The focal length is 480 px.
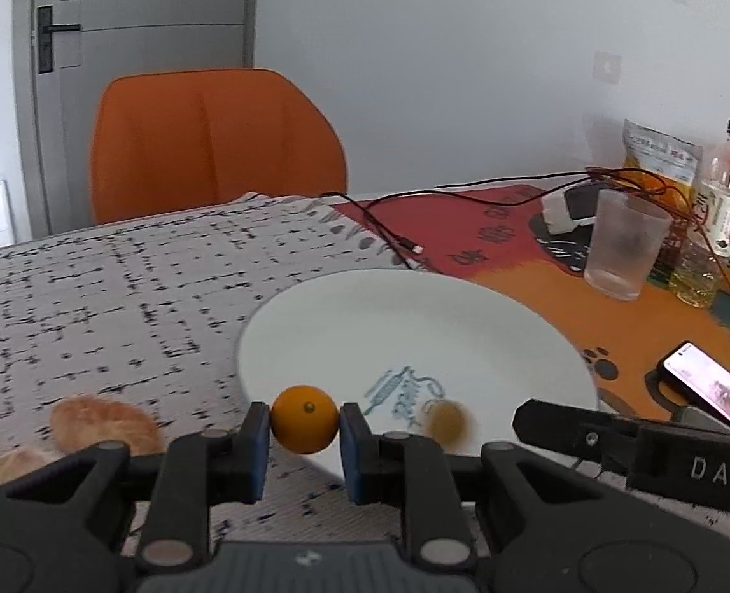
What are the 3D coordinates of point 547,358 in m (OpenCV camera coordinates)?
(0.117, 0.039, 0.287)

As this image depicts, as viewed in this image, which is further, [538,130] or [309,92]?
[309,92]

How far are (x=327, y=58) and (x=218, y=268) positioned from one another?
111.4 centimetres

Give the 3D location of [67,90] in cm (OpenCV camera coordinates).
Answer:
(-96.8, -70.0, 124.1)

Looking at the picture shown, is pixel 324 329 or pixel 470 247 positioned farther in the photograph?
pixel 470 247

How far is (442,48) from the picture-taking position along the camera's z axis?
0.949 m

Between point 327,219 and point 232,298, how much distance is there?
0.187 meters

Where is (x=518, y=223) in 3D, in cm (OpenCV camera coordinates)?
(21.5, -10.1, 63.2)

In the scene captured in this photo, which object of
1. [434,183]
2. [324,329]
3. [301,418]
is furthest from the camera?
[434,183]

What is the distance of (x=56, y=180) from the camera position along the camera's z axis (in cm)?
134.7

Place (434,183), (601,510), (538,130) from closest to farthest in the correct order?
(601,510)
(538,130)
(434,183)

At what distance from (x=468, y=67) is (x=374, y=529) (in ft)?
3.119

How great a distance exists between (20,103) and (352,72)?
1.084 meters

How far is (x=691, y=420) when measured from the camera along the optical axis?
0.830ft

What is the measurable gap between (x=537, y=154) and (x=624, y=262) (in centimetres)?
46.7

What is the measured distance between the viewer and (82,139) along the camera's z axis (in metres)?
1.348

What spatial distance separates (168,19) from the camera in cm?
134.6

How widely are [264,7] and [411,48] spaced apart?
0.799m

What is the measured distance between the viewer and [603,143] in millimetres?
725

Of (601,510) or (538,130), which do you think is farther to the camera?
(538,130)

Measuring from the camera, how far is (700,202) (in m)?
0.451

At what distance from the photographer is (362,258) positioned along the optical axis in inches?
17.52

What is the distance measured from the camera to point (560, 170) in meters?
0.812
